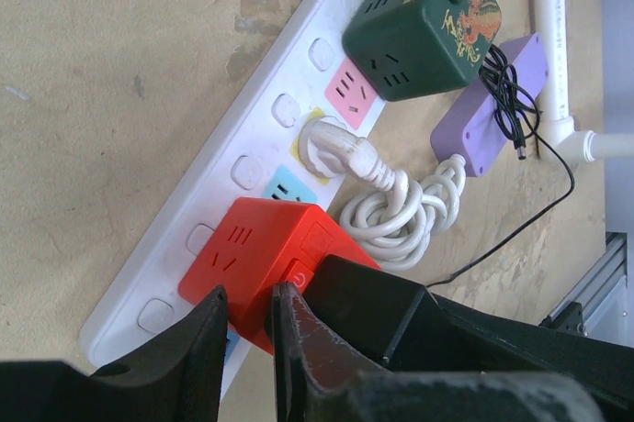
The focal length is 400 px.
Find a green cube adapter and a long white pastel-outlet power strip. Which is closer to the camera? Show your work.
Green cube adapter: pixel (417, 41), depth ~ 20.0 cm
Long white pastel-outlet power strip: pixel (306, 83), depth ~ 22.2 cm
Depths: 20.0 < 22.2
Answer: green cube adapter
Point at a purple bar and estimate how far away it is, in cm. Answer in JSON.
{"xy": [466, 135], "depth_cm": 31.5}
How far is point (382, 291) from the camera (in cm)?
13.4
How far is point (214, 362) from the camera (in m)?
0.113
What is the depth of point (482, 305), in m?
0.414
